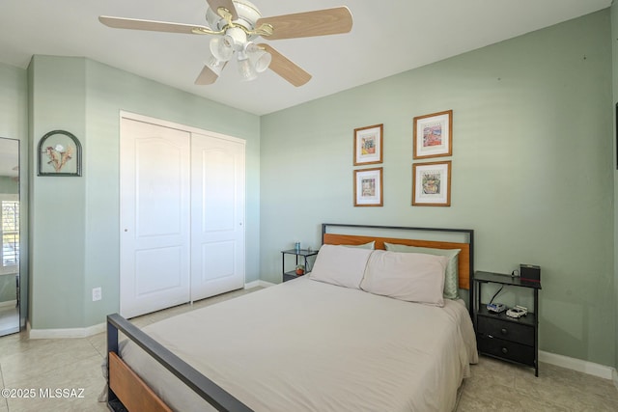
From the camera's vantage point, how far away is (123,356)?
158 centimetres

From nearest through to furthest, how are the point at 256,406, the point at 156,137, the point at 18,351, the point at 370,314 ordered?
the point at 256,406
the point at 370,314
the point at 18,351
the point at 156,137

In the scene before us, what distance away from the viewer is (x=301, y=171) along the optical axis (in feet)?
12.7

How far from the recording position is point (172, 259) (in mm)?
3410

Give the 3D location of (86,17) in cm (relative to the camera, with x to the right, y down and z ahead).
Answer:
(-169, -143, 213)

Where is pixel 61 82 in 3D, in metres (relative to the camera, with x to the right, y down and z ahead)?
(-2.36, -1.18, 2.68)

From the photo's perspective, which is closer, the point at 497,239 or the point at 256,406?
the point at 256,406

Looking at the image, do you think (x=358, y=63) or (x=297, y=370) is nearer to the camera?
(x=297, y=370)

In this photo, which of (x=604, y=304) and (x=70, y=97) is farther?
(x=70, y=97)

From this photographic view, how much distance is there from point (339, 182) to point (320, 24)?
7.19 feet

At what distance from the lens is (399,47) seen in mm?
2490

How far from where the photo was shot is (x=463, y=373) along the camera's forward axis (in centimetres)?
187

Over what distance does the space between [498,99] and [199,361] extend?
2.94 m

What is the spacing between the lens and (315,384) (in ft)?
3.93

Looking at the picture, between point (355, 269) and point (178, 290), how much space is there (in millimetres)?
2260

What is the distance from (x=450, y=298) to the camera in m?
2.34

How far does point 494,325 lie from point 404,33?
2435mm

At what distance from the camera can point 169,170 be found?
338cm

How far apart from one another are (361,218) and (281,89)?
182cm

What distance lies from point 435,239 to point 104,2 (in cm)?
326

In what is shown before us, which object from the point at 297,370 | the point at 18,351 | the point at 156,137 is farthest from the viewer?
the point at 156,137

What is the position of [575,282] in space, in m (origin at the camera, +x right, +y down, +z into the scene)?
(2.01, 0.58, 2.12)

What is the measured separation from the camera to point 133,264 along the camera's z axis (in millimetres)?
3092
